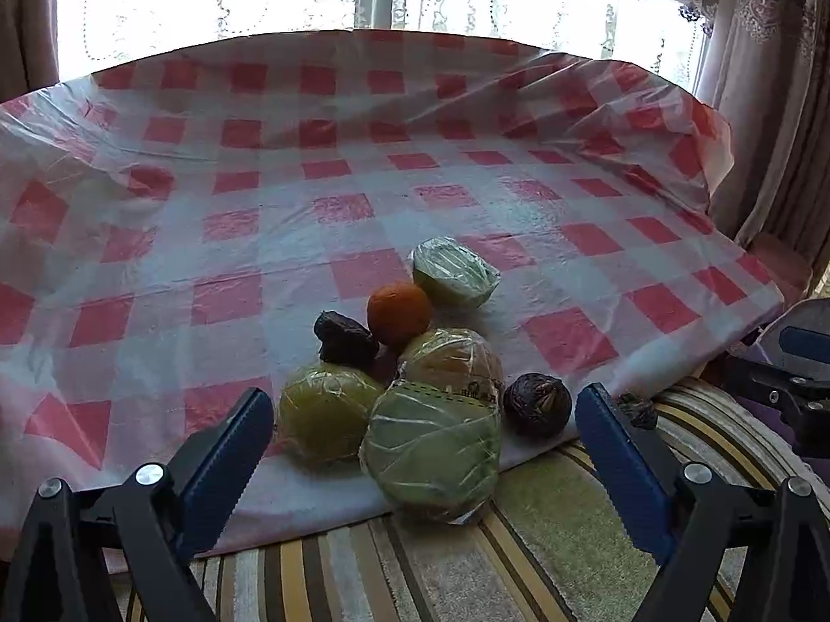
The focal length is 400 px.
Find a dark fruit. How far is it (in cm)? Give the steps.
Pixel: (349, 345)
Endpoints: (313, 330), (376, 355)
Span in pixels = √((376 − 313)² + (355 − 330)²) = 68 px
True span ≈ 3.8 cm
Depth = focal length × true span / span in pixels = 400 × 3.8 / 68 = 22.4 cm
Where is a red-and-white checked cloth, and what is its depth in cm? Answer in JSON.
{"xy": [165, 219], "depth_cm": 36.0}
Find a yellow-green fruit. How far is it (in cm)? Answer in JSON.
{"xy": [327, 401], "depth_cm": 18.6}
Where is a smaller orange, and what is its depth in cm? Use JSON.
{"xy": [400, 307], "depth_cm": 23.7}
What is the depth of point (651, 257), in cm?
37.3
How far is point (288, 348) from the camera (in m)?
0.246
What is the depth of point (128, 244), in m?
0.318
